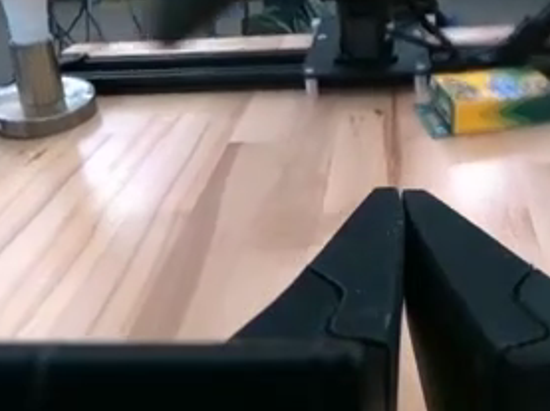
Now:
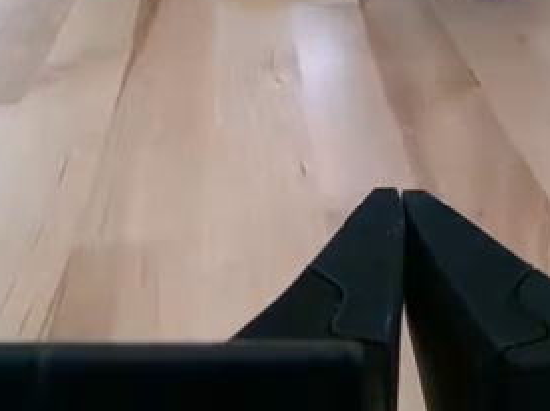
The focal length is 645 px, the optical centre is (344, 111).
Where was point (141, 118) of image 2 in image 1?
hidden
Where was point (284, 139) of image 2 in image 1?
hidden
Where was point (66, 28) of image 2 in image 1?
[332, 180]
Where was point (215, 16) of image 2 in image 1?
[449, 172]
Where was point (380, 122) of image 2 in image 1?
out of view
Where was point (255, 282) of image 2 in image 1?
out of view
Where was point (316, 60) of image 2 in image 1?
[546, 219]
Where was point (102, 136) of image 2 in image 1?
hidden
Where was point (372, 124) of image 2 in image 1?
out of view
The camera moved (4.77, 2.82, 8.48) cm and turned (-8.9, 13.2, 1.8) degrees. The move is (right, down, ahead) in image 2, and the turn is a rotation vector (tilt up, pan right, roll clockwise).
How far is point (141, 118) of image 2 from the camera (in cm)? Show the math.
Match in image 1: hidden, so can't triangulate
Estimated depth ≈ 30.5 cm
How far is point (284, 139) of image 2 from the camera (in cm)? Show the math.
Match in image 1: hidden, so can't triangulate
Estimated depth ≈ 29.3 cm
